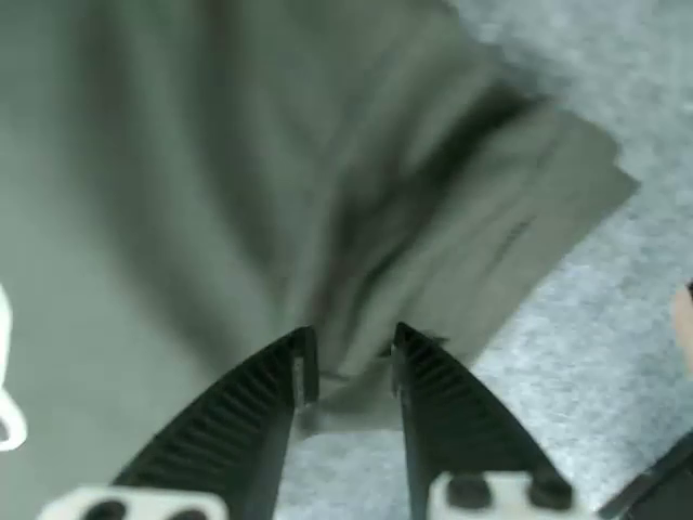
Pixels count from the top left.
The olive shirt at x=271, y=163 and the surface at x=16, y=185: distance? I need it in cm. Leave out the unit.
7.6
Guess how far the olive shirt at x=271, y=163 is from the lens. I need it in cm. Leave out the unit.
14.4
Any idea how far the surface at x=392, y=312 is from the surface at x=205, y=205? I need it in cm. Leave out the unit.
6.6
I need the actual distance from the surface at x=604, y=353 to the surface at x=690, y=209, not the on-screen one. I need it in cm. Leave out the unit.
5.7
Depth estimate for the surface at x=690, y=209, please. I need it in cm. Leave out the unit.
15.4
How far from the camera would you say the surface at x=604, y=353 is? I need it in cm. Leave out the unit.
17.9
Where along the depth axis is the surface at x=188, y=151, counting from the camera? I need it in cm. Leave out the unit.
14.2
